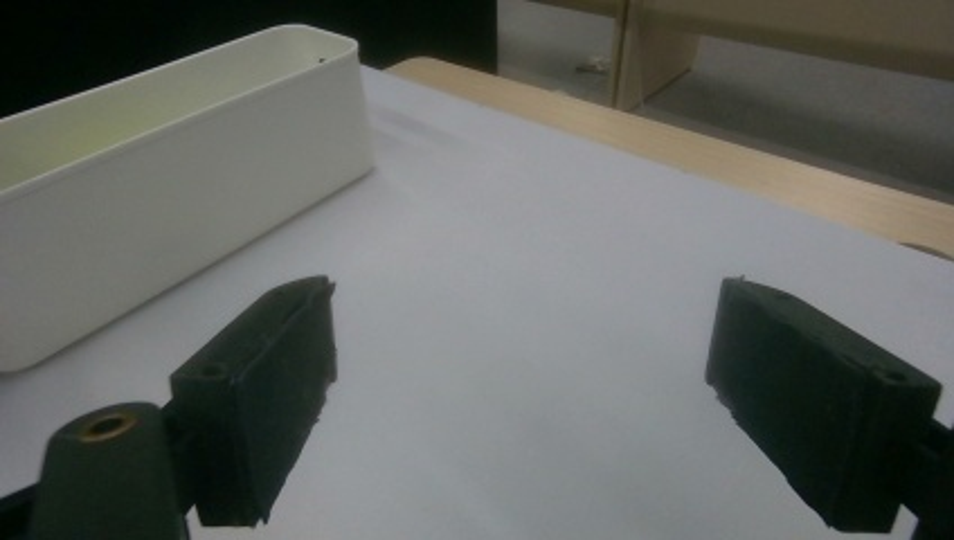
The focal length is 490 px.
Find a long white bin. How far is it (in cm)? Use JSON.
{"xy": [156, 167], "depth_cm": 26.4}
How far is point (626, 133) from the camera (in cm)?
44.8
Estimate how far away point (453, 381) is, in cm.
24.4
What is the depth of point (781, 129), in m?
1.69
